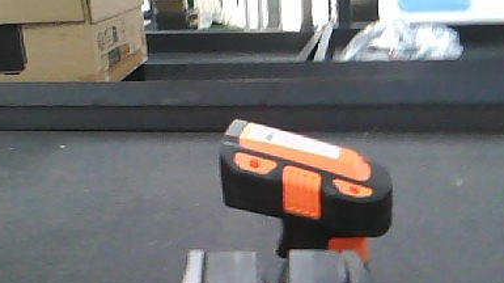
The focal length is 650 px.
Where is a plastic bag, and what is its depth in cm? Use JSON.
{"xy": [386, 39], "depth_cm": 168.9}
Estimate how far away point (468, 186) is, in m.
0.754
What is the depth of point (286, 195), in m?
0.376
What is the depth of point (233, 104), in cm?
96.5
